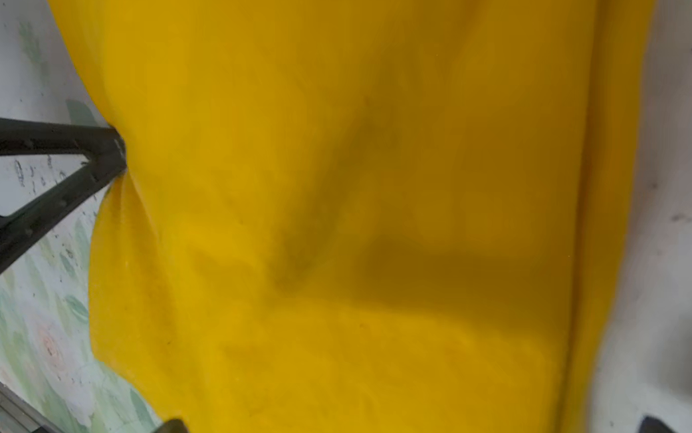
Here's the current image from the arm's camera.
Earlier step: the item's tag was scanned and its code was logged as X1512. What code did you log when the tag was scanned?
The code logged from the tag was X1512.
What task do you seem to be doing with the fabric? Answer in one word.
Folding
Tell me how far into the scene the surface at (138, 310) sits, measured from the camera.
0.207 m
Give the depth of the surface at (77, 294) relative to the camera.
0.337 m
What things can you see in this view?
I can see a yellow piece of fabric, a dark clip-like object pinching its edge, and a pale surface with a leafy floral print.
The surface at (250, 273): more than 0.06 m from the lens or not?
Yes
How far does the camera sit from the yellow shirt at (338, 112)?
0.096 m
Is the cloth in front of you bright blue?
No, the cloth is yellow.
